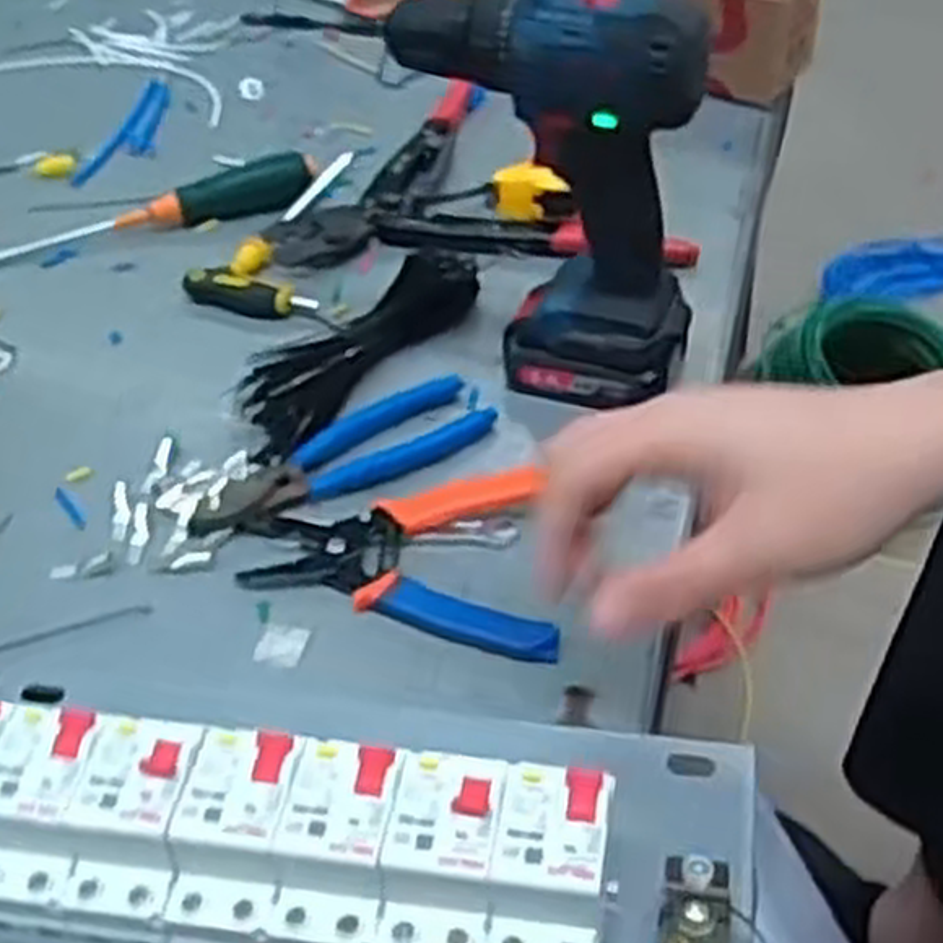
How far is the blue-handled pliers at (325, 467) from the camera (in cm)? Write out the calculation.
Opposite edges: (190, 530), (485, 405)
Physical size across the line of sight ≈ 16.4 cm
Apparent size = √((485 - 190)² + (530 - 405)²) = 320 px
Focal length ≈ 1300 px
Depth = focal length · physical size / apparent size = 1300 · 16.4 / 320 = 66.6 cm
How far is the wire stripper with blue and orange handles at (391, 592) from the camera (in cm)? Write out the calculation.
Opposite edges: (246, 529), (539, 489)
Physical size across the line of sight ≈ 14.1 cm
Apparent size = √((539 - 246)² + (529 - 489)²) = 296 px
Depth = focal length · physical size / apparent size = 1300 · 14.1 / 296 = 61.9 cm
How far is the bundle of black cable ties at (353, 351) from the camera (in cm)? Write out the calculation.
Opposite edges: (250, 425), (469, 259)
Physical size across the line of sight ≈ 15.5 cm
Apparent size = √((469 - 250)² + (425 - 259)²) = 275 px
Depth = focal length · physical size / apparent size = 1300 · 15.5 / 275 = 73.3 cm
